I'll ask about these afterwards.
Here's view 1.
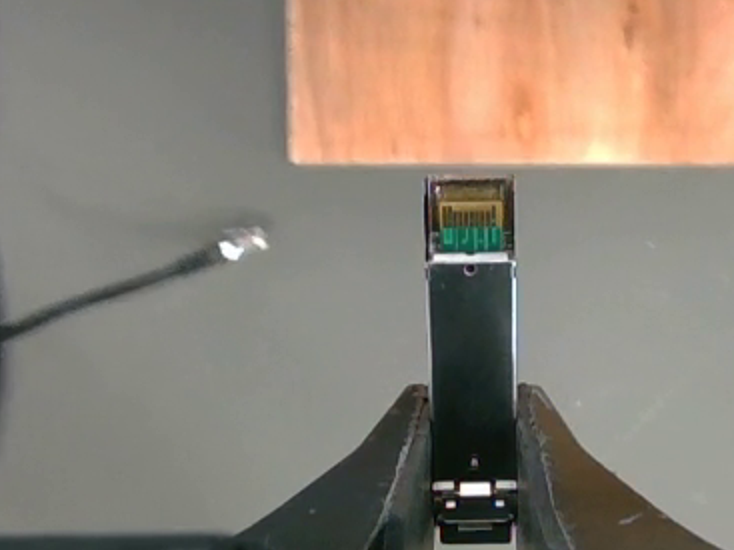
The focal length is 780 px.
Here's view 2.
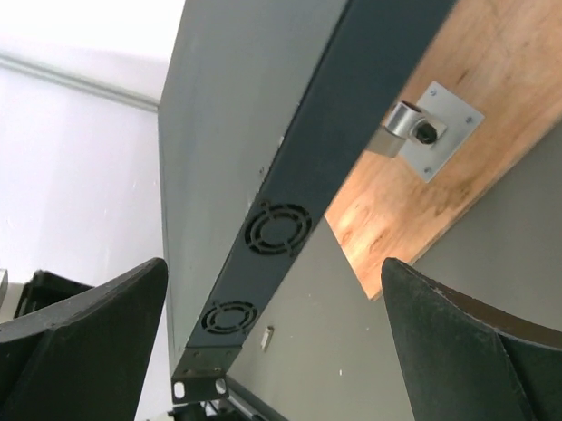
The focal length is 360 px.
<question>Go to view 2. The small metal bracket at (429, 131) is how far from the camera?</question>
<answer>About 41.6 cm</answer>
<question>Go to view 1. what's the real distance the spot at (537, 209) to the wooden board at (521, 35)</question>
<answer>About 8.2 cm</answer>
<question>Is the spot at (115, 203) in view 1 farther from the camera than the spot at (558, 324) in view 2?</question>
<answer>Yes</answer>
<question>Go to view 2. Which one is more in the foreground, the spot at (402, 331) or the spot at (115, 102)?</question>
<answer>The spot at (402, 331)</answer>
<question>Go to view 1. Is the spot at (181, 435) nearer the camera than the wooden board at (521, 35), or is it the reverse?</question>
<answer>The wooden board at (521, 35)</answer>
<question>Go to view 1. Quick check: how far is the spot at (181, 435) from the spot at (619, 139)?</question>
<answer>About 27.2 cm</answer>
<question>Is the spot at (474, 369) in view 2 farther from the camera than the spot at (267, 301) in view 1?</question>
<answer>No</answer>
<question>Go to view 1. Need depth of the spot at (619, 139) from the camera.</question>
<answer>About 36.0 cm</answer>
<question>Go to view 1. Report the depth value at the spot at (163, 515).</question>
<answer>About 43.4 cm</answer>
